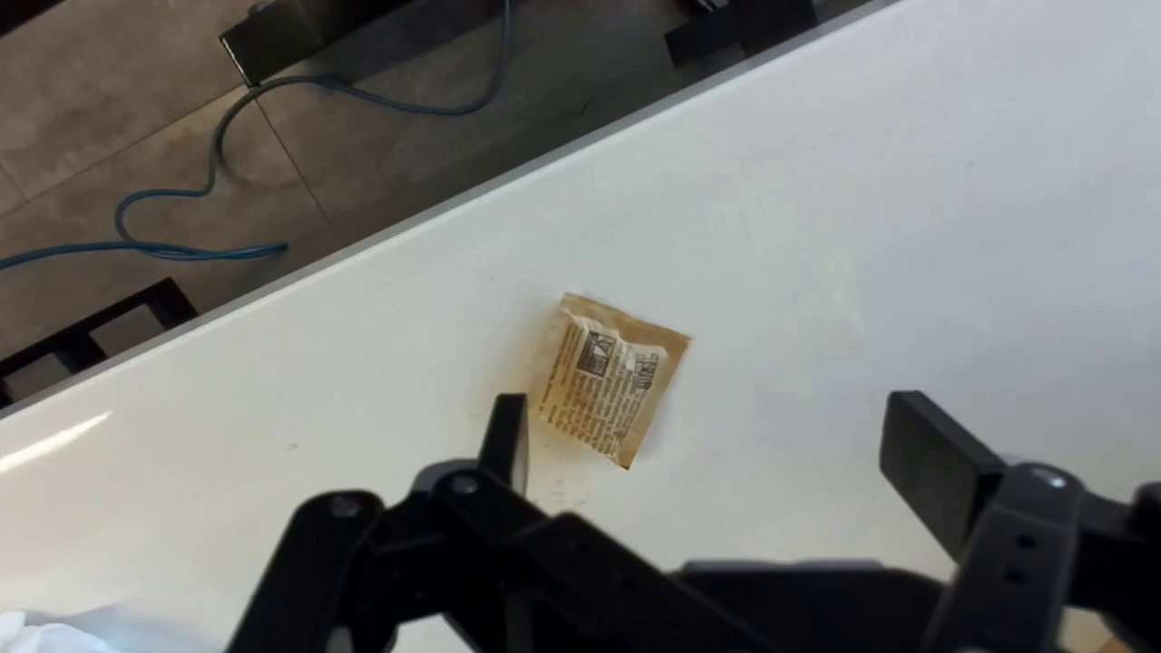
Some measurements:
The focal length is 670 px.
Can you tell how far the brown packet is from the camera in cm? About 23.6 centimeters
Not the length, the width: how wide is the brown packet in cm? About 4.8 centimeters
